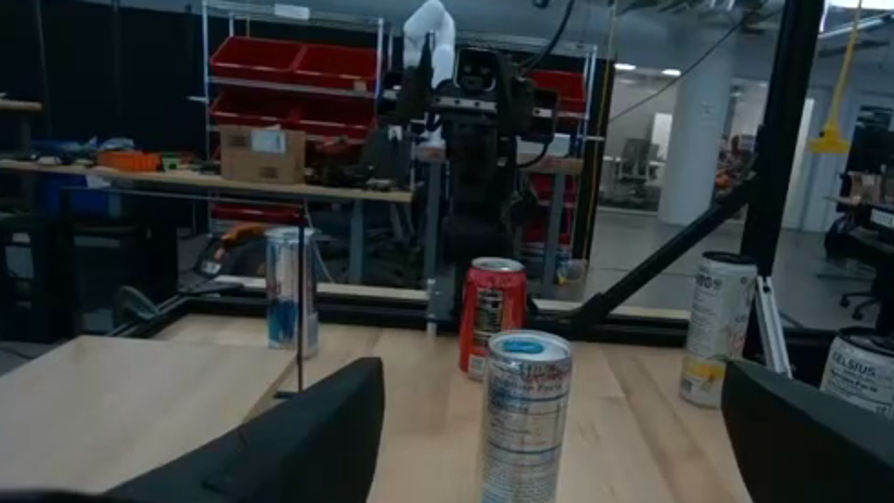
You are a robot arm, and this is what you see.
### What distance is the white can at (878,374) from the robot's fingertips?
32.0 cm

